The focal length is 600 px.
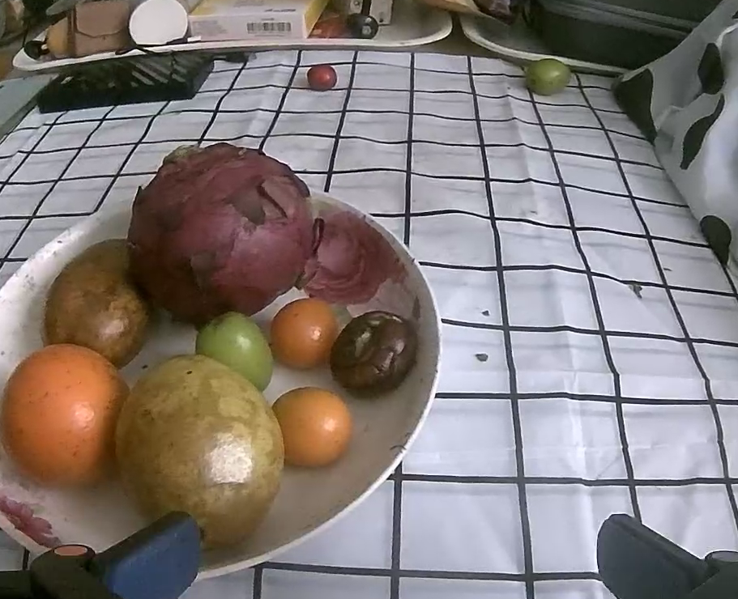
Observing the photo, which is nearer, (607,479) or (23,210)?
(607,479)

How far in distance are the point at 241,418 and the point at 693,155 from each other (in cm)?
32.9

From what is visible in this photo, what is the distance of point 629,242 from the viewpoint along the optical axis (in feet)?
1.05

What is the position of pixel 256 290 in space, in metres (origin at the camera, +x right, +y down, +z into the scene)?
(-0.044, -0.004, 0.233)

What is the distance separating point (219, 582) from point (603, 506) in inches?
5.72

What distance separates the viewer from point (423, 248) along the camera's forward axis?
312 millimetres

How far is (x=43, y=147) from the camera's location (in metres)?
0.40

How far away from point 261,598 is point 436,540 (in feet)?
0.21

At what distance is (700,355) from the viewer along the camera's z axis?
0.860 feet

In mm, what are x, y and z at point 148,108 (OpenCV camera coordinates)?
(-171, -152, 437)

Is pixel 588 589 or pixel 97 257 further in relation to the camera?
pixel 97 257

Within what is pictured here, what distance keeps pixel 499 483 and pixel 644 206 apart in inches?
8.57

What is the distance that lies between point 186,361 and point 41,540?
8.0 centimetres

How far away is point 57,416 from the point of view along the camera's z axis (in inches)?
7.13

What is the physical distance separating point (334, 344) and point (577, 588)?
12.9 cm

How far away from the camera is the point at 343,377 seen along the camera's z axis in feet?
0.75

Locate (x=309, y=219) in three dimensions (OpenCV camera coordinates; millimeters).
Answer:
(-24, -33, 245)

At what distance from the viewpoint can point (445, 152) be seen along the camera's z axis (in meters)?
0.38

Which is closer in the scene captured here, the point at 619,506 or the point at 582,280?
the point at 619,506

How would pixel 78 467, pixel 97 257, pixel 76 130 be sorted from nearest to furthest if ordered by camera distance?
pixel 78 467 < pixel 97 257 < pixel 76 130

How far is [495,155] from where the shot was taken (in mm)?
376

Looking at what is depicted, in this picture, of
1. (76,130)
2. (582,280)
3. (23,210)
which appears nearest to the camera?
(582,280)

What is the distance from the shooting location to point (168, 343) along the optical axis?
0.852ft
